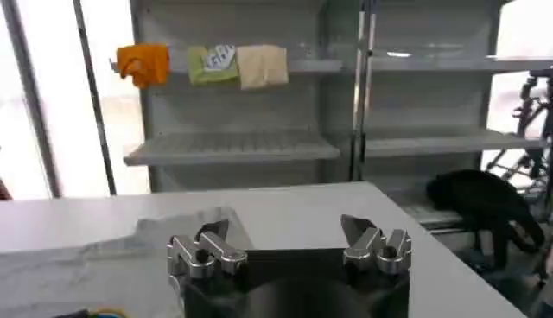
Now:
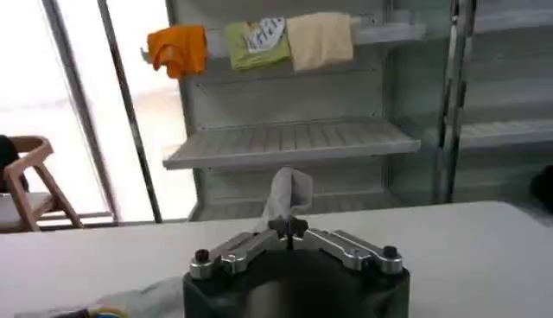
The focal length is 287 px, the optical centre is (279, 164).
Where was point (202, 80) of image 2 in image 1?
[162, 90]
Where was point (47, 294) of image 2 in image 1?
[53, 231]
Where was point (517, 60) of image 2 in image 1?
[415, 93]
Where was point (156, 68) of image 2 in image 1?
[123, 77]
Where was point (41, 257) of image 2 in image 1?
[37, 213]
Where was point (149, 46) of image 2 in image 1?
[118, 58]
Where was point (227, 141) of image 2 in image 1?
[182, 143]
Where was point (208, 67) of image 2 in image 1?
[169, 80]
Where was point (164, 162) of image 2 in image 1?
[125, 158]
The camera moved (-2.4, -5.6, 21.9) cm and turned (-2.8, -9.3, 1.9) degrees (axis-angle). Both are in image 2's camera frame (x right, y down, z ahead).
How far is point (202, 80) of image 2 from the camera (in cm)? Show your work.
Match in image 1: (162, 90)
Lens distortion: small
With the camera's turn undone = (162, 90) rotated by (2.8, 9.3, -1.9) degrees = (210, 82)
Shift in x = 210 - 202 = 8 px, too small to triangulate
Estimated depth ≈ 129.1 cm
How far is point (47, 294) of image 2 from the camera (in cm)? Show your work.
Match in image 1: (53, 231)
Lens distortion: small
With the camera's turn undone = (53, 231) rotated by (2.8, 9.3, -1.9) degrees = (124, 216)
Shift in y = 216 - 294 = -78 px
Pixels from centre = 216 - 164 = 52 px
Depth = (focal length · move down - pixels from centre · move ahead) / shift = (287 · (-5.6) - 52 · 21.9) / (-78) = (-1607.2 - 1138.8) / (-78) = -2746 / (-78) = 35.2 cm
